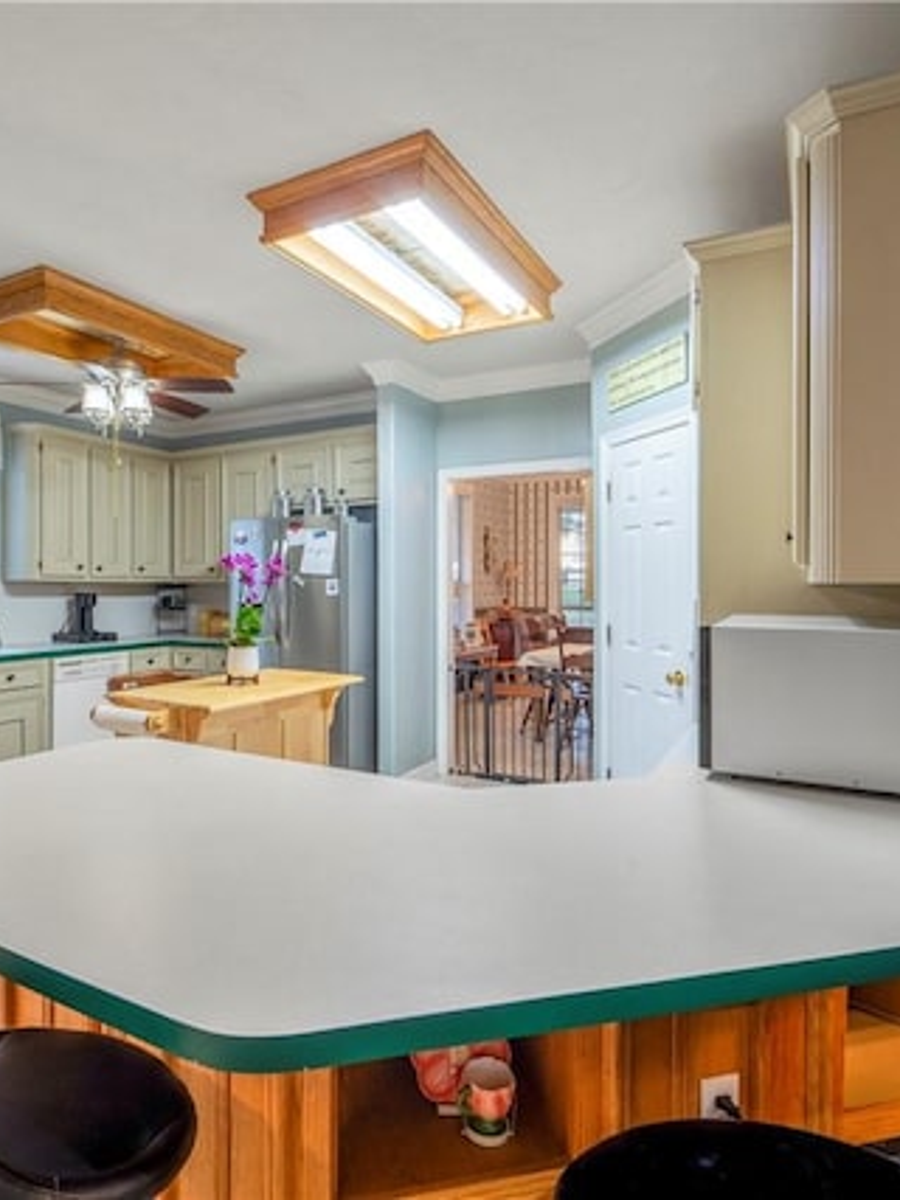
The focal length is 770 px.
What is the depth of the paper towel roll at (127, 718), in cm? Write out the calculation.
Opposite edges: (90, 714), (164, 729)
Physical span ≈ 28.5 cm
Span in the image = √((164 - 90)² + (729 - 714)²) = 76 px
Distance = focal length × physical span / span in the image = 770 × 28.5 / 76 = 288.8 cm
